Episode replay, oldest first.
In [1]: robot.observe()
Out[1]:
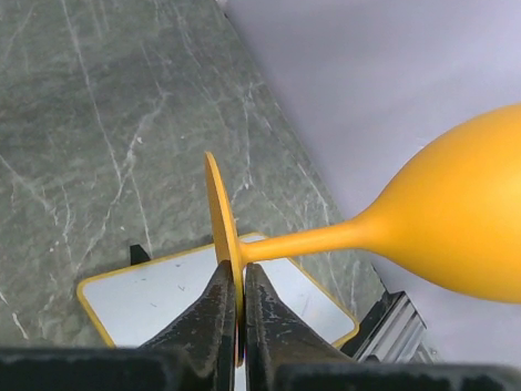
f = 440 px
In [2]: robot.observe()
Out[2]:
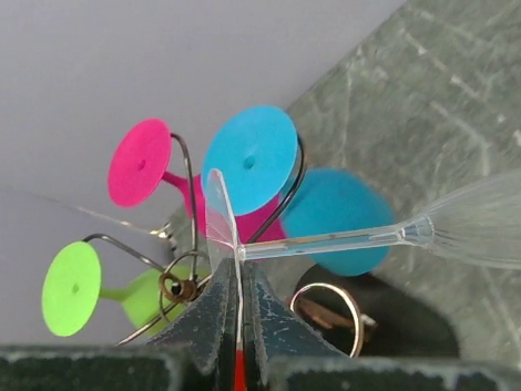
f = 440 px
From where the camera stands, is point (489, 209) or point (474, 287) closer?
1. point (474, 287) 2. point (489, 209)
2
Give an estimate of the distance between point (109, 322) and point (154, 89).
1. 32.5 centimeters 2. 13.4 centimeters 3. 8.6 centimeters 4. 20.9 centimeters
1
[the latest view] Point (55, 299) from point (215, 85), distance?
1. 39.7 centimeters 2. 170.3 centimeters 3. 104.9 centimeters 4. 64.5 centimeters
1
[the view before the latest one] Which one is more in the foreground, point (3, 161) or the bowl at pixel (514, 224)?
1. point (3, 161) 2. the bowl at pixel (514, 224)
2
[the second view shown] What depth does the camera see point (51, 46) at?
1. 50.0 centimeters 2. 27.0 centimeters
1
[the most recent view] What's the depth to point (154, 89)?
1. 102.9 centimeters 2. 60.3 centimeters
2
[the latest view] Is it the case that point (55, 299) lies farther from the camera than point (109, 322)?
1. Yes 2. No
2
